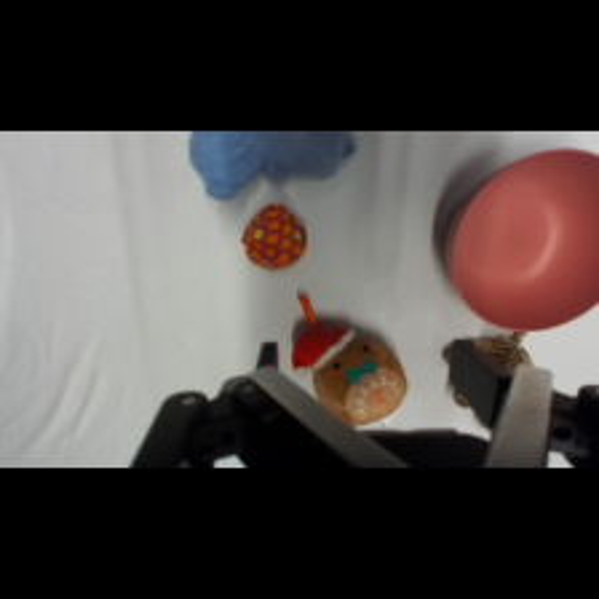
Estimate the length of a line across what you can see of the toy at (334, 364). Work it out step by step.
True size ≈ 13.2 cm
Edges: (298, 341), (399, 406)
Size in pixels = √((399 − 298)² + (406 − 341)²) = 120 px
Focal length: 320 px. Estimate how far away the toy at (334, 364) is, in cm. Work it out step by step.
Depth = focal length × true size / size in pixels = 320 × 13.2 / 120 = 35.2 cm
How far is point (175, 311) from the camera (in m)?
0.398
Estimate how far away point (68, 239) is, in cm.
37.3
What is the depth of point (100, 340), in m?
0.411
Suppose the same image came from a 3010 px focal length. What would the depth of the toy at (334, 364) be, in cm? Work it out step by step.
Depth = focal length × true size / size in pixels = 3010 × 13.2 / 120 = 331.1 cm
